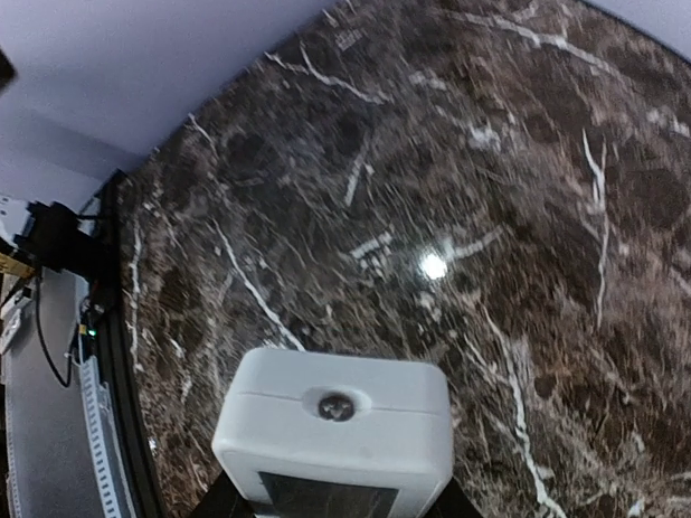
Which is at a greater distance from the camera, pixel x=254, y=196 or pixel x=567, y=317? Tell me briefly. -> The farther one is pixel x=254, y=196.
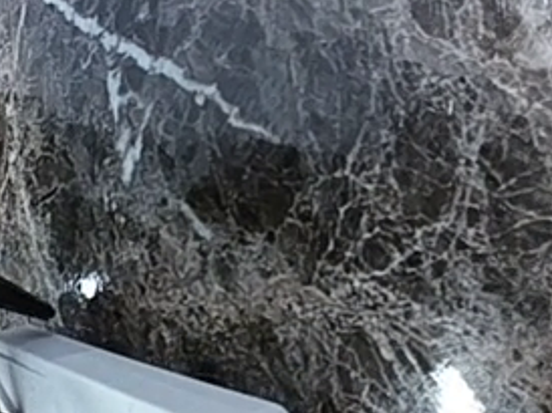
Which is at a greater distance from the camera, pixel x=206, y=101 or pixel x=385, y=160? Tell me briefly. -> The farther one is pixel x=206, y=101.
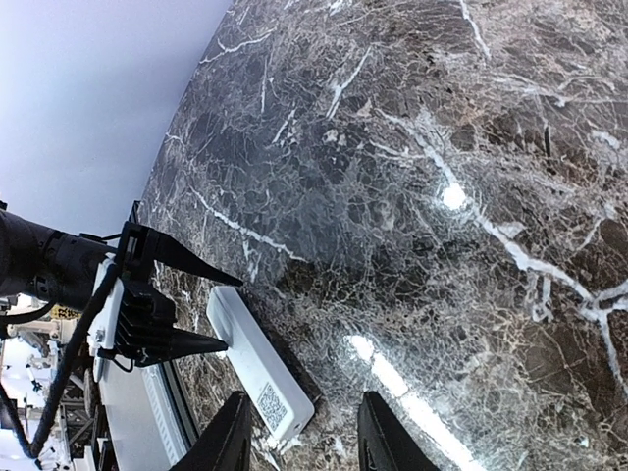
Which is at a greater distance from the camera, pixel x=328, y=184 or pixel x=201, y=83? Tell me briefly. -> The farther one is pixel x=201, y=83.
